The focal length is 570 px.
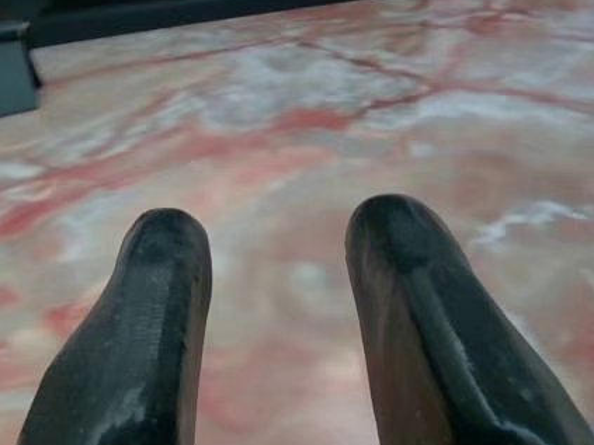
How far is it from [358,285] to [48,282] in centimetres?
23.4

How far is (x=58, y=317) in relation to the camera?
26.7 cm

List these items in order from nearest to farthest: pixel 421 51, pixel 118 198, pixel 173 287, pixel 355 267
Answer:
1. pixel 173 287
2. pixel 355 267
3. pixel 118 198
4. pixel 421 51

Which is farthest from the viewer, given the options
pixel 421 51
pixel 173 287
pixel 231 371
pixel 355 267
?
pixel 421 51

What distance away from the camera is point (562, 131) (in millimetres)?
394

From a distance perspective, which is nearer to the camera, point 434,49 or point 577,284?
point 577,284

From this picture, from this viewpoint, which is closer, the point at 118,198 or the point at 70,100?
the point at 118,198

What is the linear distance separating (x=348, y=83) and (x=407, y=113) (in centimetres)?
8.0

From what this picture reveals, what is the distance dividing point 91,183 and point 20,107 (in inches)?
7.41

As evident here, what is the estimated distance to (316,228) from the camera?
0.317m

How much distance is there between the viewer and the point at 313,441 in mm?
208

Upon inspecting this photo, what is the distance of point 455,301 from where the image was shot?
72 mm

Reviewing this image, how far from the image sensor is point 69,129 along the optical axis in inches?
18.08

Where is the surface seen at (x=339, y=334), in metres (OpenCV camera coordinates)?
(0.018, 0.049, 0.251)

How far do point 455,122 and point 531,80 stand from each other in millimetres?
102

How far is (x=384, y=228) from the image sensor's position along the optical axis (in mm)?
94

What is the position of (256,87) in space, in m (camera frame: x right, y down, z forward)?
(-0.037, -0.120, 0.504)

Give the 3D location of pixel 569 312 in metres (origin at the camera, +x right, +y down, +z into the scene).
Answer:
(0.116, 0.038, 0.256)

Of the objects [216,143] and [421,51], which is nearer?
[216,143]

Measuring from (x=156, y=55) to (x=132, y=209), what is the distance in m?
0.331

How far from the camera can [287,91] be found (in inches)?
19.20

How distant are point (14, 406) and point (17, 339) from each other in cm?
4.1

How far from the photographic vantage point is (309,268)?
288 mm
